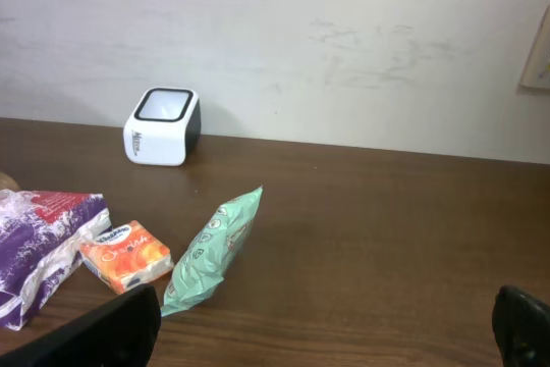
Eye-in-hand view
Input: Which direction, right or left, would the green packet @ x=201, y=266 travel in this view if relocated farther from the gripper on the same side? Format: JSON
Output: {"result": "left"}
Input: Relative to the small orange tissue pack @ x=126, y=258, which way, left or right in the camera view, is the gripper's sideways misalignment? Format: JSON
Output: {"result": "right"}
